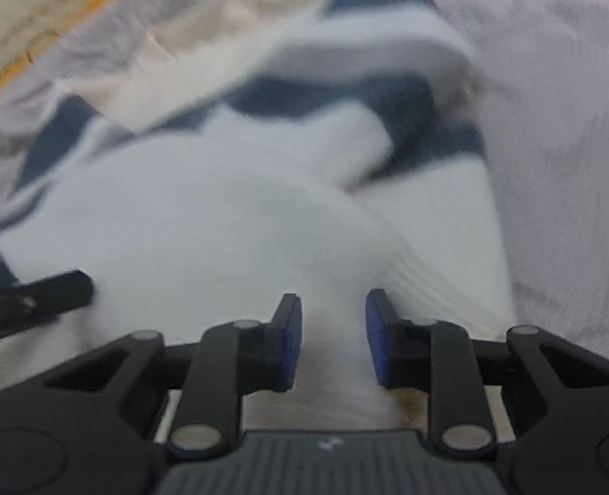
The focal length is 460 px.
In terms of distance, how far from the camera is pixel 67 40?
2.217 ft

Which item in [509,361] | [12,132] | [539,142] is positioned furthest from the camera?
[12,132]

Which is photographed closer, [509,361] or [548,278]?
[509,361]

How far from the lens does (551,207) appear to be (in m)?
0.199

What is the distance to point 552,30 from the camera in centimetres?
27.8

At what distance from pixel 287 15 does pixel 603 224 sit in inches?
15.01

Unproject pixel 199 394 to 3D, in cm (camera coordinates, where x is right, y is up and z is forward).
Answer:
(-1.7, -2.4, 7.1)

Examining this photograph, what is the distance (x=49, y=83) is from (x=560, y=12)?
2.491ft

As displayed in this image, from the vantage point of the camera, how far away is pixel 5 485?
44 mm

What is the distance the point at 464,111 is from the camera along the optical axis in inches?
9.60

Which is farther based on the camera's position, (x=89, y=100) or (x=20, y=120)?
(x=20, y=120)

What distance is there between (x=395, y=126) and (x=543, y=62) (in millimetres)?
132

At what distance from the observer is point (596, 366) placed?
69 millimetres

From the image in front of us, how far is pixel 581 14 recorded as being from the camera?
27.3 cm

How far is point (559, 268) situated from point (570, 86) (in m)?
0.136

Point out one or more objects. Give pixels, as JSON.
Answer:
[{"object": "sweater", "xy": [263, 195]}]

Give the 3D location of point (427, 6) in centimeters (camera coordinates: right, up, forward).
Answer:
(8.3, 16.3, 27.5)

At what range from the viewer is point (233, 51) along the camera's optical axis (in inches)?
17.89
